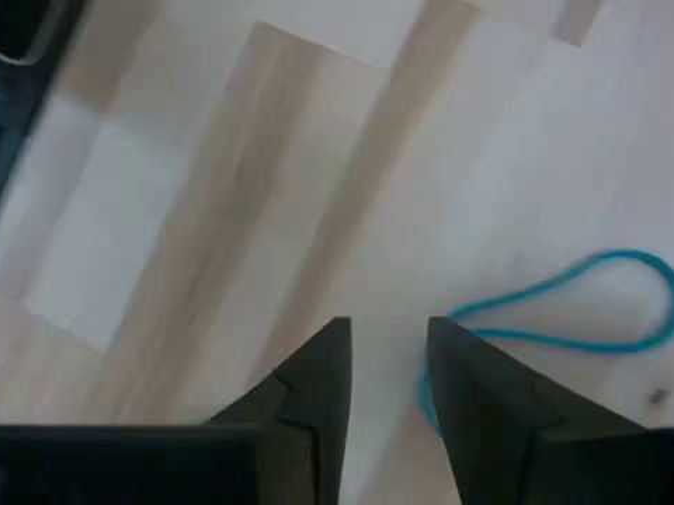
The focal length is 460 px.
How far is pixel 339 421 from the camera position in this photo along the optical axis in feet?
0.253

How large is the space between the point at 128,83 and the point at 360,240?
0.287 feet

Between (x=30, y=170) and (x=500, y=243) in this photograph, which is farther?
(x=30, y=170)

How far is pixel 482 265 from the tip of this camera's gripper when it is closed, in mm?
34

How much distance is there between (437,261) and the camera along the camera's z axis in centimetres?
12.5

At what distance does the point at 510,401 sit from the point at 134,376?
11.6cm

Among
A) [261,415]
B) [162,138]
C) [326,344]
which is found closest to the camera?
[261,415]

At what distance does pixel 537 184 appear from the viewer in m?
0.121

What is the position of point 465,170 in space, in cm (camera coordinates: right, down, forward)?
(3.5, -2.2, 12.4)

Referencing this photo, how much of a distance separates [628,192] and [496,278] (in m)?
0.041

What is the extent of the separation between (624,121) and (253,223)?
105 millimetres

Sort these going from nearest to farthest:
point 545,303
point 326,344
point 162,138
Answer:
point 326,344 < point 545,303 < point 162,138

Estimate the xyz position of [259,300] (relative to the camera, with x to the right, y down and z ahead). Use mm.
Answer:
(-23, 14, 133)

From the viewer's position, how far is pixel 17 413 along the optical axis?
0.480 feet

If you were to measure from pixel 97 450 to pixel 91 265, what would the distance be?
12.2cm

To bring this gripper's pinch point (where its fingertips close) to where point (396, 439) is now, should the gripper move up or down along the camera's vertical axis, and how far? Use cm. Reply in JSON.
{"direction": "down", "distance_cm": 3.3}

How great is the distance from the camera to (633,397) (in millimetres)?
115

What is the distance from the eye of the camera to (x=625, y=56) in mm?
118

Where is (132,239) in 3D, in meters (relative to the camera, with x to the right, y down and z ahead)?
(-0.062, -0.004, 0.141)

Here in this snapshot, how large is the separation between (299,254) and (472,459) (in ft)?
0.239

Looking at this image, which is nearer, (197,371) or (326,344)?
(326,344)

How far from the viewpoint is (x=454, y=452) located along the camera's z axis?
0.086 m

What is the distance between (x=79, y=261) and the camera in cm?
14.4

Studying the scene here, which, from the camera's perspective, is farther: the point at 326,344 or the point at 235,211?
the point at 235,211

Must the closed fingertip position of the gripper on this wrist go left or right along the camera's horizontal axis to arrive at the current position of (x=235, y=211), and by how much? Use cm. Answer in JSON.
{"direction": "left", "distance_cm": 4.3}

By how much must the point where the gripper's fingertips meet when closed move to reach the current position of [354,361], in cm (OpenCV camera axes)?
(-0.8, 1.1, 1.9)

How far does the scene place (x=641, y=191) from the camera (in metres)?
0.116
